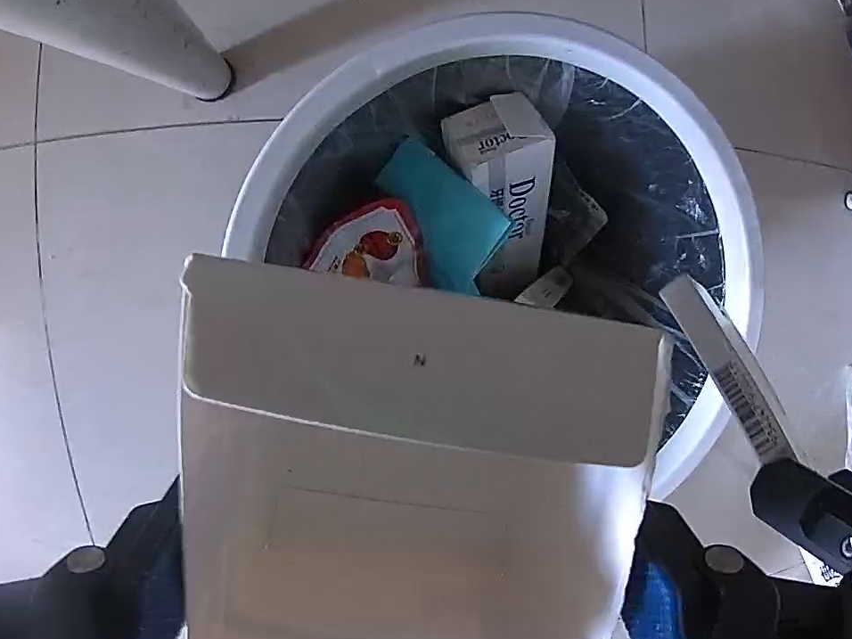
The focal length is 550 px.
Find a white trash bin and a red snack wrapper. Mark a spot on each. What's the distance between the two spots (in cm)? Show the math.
White trash bin: pixel (733, 197), depth ≈ 21.0 cm
Red snack wrapper: pixel (369, 249), depth ≈ 28.0 cm
Offset in the image plane ≈ 16.8 cm
Depth offset = 28.0 − 21.0 = 7.0 cm
Distance = √(offset in the image plane² + depth offset²) = √(16.8² + 7.0²) = 18.2 cm
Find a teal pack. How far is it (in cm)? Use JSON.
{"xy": [448, 214], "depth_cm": 27.2}
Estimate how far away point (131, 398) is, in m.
0.484
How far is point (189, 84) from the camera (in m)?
0.358
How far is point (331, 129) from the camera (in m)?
0.215
